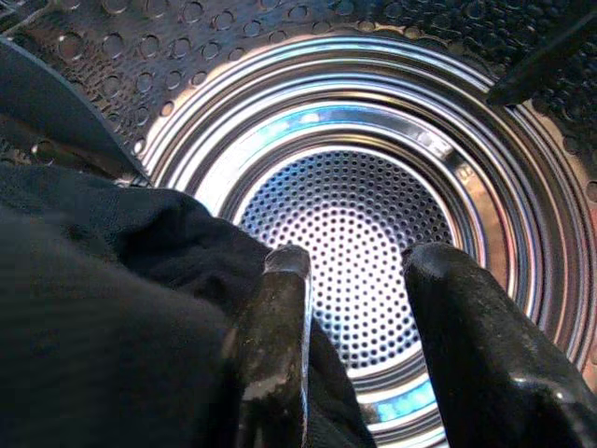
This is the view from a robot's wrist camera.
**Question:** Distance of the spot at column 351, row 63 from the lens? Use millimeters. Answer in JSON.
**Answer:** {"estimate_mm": 519}

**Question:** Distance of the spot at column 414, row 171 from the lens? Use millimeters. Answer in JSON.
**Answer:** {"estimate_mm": 541}

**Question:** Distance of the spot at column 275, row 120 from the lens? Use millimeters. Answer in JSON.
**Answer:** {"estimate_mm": 542}

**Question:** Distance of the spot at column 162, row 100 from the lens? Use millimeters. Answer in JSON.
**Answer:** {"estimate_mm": 477}

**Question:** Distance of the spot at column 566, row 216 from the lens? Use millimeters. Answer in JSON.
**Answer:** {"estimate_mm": 439}

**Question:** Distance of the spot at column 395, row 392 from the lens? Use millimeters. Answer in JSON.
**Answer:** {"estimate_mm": 464}

